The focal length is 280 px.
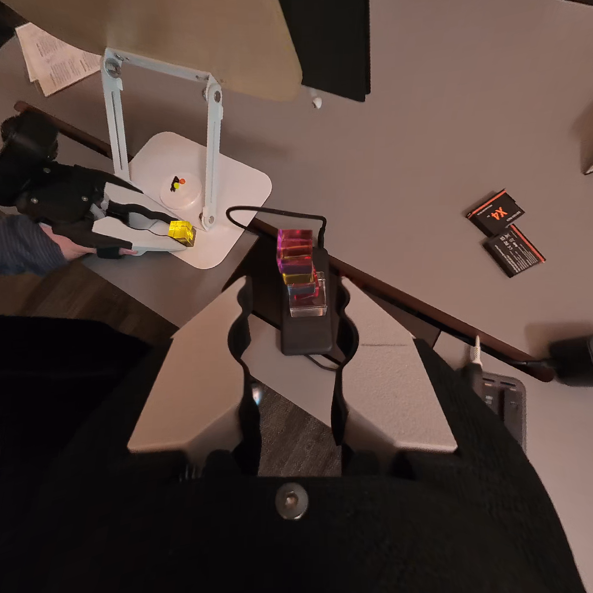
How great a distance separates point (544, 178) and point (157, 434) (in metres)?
0.507

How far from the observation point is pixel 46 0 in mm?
269

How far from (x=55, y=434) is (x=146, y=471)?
0.227 meters

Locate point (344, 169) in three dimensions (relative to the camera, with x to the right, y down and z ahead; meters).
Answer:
(0.066, -0.179, 0.407)

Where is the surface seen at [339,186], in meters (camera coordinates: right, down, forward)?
(0.059, -0.153, 0.399)

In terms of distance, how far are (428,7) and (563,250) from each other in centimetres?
47.1

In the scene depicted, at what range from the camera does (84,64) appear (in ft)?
1.725

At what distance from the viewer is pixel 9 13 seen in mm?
1814

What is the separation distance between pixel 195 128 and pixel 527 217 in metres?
0.490

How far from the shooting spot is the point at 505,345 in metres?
0.315

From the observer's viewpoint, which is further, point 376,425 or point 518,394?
point 518,394

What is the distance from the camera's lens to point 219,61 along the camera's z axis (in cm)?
26.4

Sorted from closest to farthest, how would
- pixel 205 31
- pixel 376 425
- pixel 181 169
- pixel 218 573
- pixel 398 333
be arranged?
pixel 218 573 → pixel 376 425 → pixel 398 333 → pixel 205 31 → pixel 181 169

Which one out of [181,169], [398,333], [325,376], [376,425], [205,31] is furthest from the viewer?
[181,169]

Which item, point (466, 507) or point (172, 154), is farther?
point (172, 154)

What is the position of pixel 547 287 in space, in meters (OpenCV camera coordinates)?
(0.291, -0.009, 0.330)

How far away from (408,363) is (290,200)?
1.158ft

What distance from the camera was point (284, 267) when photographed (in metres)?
0.206

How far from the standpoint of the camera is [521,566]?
4.3 cm

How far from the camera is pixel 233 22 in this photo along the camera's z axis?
206mm

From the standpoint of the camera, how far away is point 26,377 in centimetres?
22.7

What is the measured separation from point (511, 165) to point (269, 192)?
12.86 inches

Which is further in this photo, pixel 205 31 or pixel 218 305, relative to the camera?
pixel 205 31
